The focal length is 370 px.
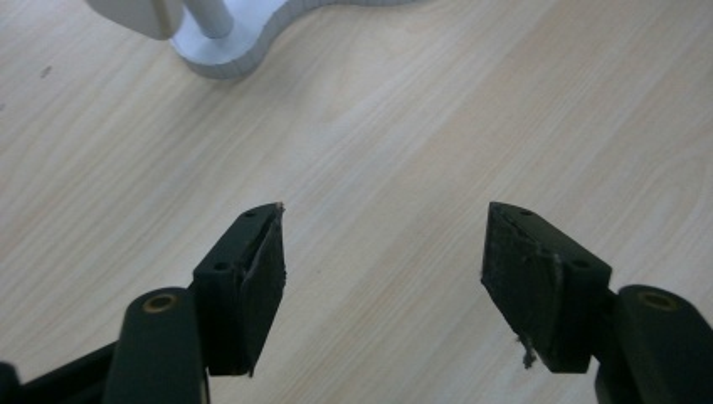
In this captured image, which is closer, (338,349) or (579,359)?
(579,359)

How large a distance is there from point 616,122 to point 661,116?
2.9 cm

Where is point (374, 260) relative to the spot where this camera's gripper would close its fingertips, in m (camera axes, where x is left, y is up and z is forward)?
(0.000, -0.025, 0.090)

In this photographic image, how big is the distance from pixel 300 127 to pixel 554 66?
16.2 cm

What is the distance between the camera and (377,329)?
0.646 feet

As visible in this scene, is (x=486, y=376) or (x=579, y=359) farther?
(x=486, y=376)

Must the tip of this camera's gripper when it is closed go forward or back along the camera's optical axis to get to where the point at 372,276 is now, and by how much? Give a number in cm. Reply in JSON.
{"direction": "forward", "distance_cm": 8.8}

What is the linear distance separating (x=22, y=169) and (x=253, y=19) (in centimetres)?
16.1

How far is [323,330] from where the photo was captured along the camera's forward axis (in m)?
0.196

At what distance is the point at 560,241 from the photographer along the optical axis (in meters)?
0.078

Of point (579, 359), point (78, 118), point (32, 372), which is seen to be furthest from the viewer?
point (78, 118)

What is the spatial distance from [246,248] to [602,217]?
21.1 centimetres

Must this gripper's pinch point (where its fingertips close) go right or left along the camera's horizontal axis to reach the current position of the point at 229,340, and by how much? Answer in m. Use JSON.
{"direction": "left", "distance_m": 0.034}

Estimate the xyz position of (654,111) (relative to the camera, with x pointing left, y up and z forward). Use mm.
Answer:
(-182, 55, 221)

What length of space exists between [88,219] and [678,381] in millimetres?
252

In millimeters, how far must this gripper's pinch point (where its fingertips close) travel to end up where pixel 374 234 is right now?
93

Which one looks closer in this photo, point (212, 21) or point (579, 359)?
point (579, 359)

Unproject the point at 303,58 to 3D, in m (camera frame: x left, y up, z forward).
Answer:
(0.033, 0.089, 0.225)

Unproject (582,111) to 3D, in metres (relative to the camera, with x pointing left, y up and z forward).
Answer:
(-0.138, 0.055, 0.221)

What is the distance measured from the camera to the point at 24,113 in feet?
0.717

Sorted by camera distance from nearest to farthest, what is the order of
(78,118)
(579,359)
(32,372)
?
(579,359) < (32,372) < (78,118)

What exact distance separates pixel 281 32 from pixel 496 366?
0.232 metres

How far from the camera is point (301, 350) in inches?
7.66

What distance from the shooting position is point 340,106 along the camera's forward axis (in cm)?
22.0

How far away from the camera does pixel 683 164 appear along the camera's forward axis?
0.216m

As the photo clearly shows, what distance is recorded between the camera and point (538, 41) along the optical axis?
22.9cm

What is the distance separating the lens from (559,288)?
0.070m
